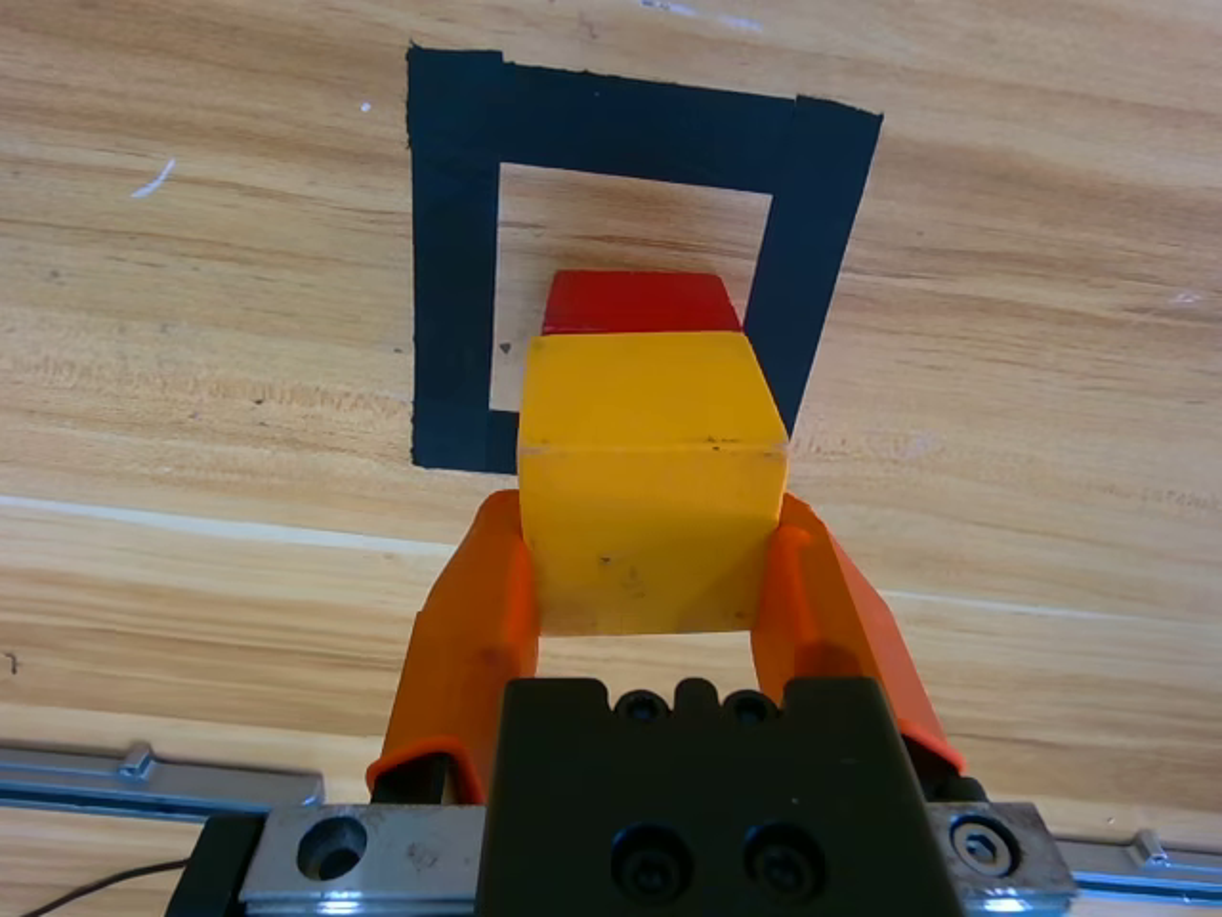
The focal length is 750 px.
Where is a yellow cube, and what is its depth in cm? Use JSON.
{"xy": [650, 480], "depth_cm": 11.8}
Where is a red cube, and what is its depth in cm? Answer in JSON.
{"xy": [640, 304], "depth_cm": 16.0}
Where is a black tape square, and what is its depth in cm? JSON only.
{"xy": [453, 268], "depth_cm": 18.0}
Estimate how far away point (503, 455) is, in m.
0.207
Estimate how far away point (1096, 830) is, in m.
0.294
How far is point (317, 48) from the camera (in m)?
0.156
